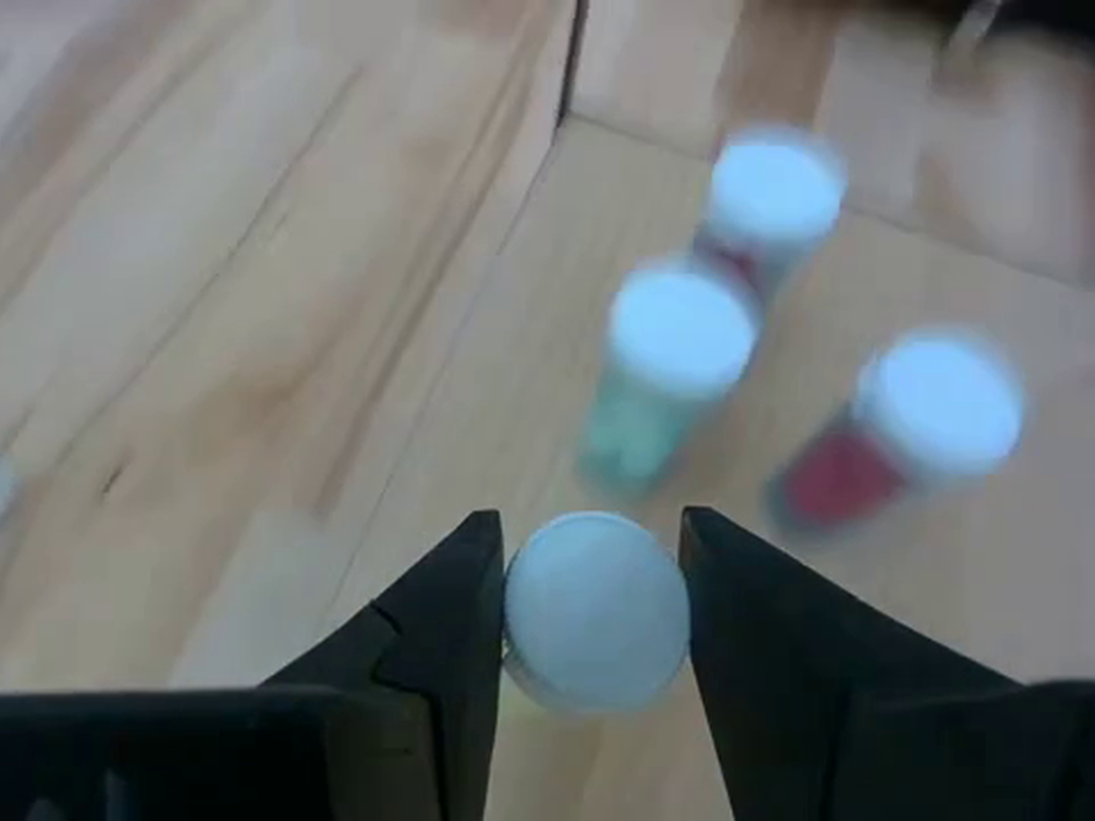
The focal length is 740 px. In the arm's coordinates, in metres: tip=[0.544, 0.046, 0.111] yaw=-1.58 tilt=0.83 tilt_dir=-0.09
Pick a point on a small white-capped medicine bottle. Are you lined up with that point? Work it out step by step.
Small white-capped medicine bottle: at (596, 610)
Spot straight below the gripper: (586, 546)
Offset right in the image ≈ -0.001 m
Offset up in the image ≈ -0.012 m
Image right, in the arm's axes = (cos(yaw), sin(yaw)) = (cos(-1.58), sin(-1.58)) = (-0.009, -1.000)
Image up, in the arm's axes = (-sin(yaw), cos(yaw)) = (1.000, -0.009)
Move = offset right · image right + offset up · image up = -0.001 · (-0.009, -1.000) + (-0.012) · (1.000, -0.009) = (-0.012, 0.001) m
Goal = tip + move = (0.544, 0.046) + (-0.012, 0.001) = (0.532, 0.047) m
Length of the move = √((-0.012)² + 0.001²) = 0.012 m
Lined up (within 0.02 m)? 0.012 < 0.02, so yes
